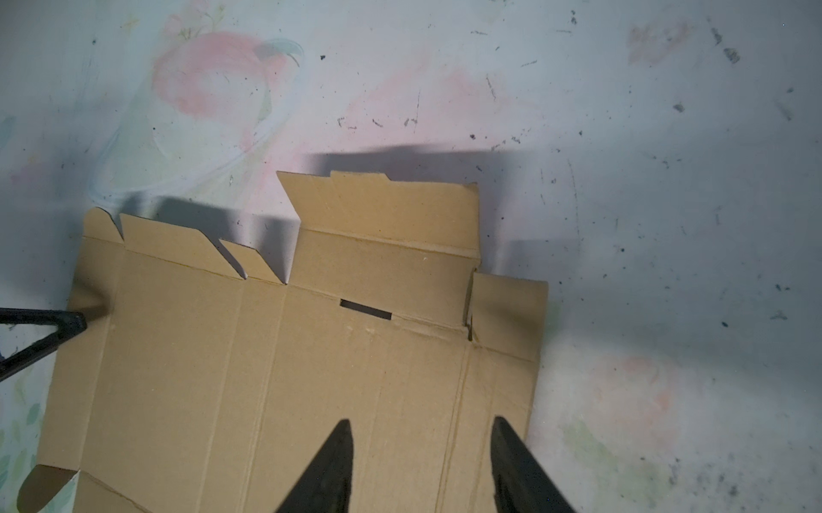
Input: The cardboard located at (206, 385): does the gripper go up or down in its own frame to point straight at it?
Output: down
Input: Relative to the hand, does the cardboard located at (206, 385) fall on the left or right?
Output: left
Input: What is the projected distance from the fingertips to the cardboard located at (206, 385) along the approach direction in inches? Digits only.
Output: 4
